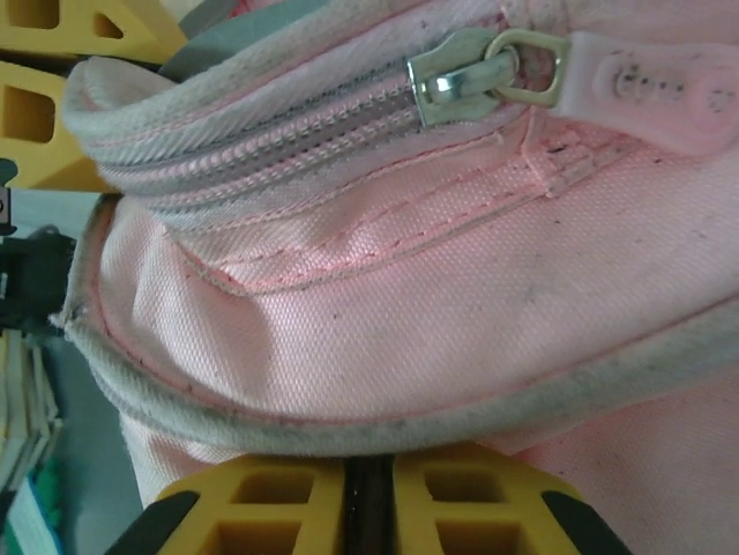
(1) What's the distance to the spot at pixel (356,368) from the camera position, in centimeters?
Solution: About 6.7 centimeters.
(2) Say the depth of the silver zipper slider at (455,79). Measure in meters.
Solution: About 0.061 meters.
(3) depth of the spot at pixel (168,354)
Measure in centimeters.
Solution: About 7.2 centimeters.
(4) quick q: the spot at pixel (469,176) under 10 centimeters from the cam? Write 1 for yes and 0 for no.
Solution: 1
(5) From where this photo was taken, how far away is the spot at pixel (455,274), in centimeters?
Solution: About 6.6 centimeters.
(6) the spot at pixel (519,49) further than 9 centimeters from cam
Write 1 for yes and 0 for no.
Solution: 0
